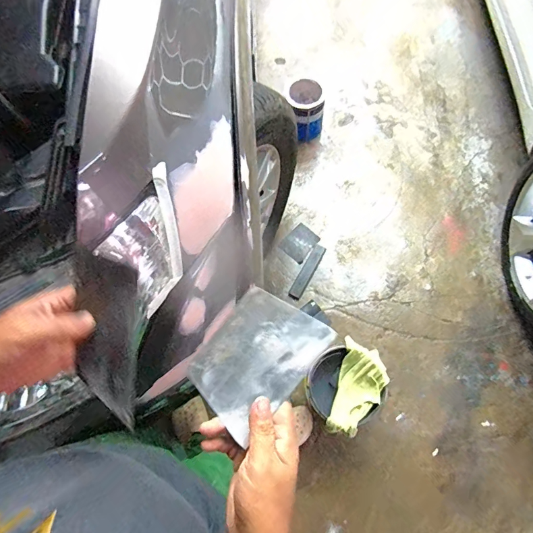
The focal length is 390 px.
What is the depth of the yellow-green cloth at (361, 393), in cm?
114.6
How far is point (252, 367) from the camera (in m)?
0.390
